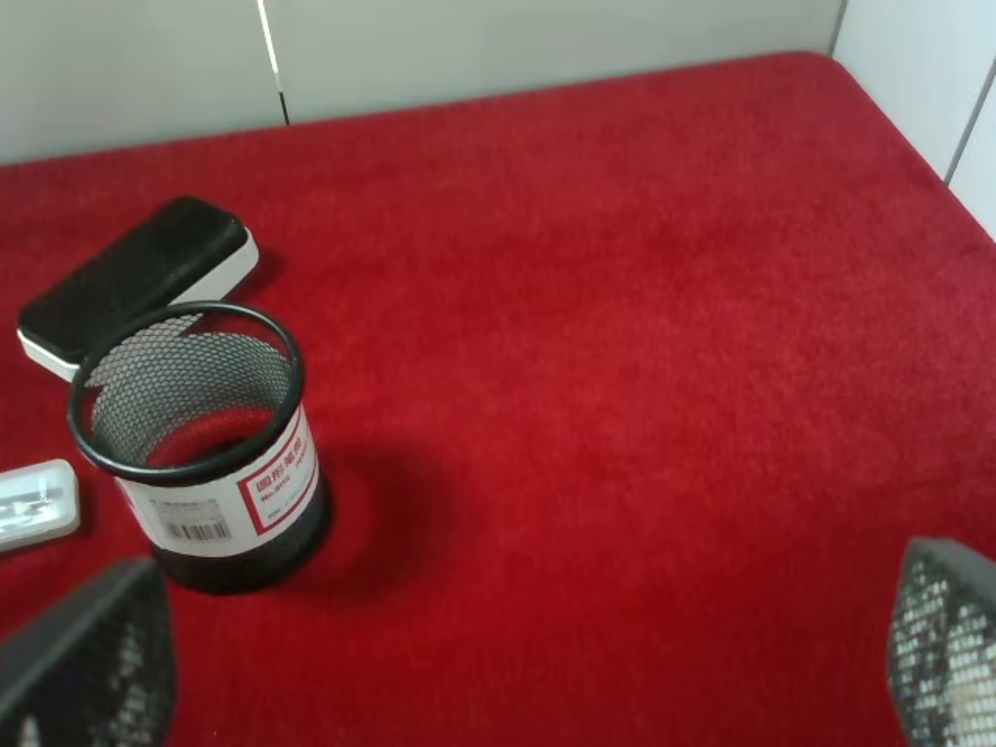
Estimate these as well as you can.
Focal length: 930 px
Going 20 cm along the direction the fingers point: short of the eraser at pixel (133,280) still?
yes
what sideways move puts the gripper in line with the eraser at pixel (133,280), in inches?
About 7.6 in to the left.
